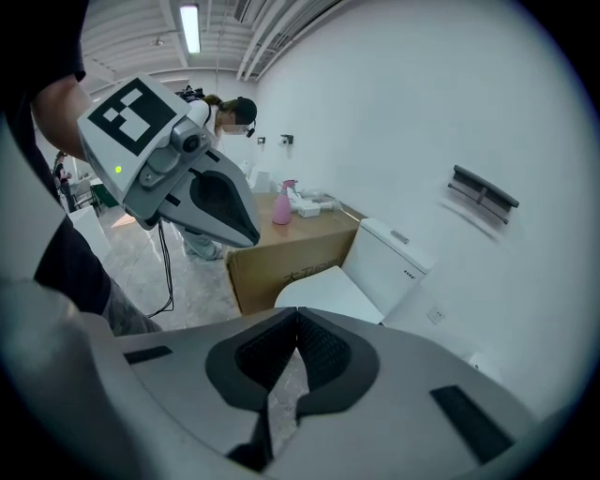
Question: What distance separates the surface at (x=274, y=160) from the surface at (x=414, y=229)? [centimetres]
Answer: 205.8 centimetres

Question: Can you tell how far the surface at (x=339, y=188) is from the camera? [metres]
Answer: 1.044 metres

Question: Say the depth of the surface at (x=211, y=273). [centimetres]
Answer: 112.1 centimetres

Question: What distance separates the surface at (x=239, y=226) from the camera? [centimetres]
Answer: 14.1 centimetres

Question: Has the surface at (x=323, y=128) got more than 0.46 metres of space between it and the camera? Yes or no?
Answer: Yes

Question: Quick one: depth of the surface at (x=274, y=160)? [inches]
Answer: 79.1 inches

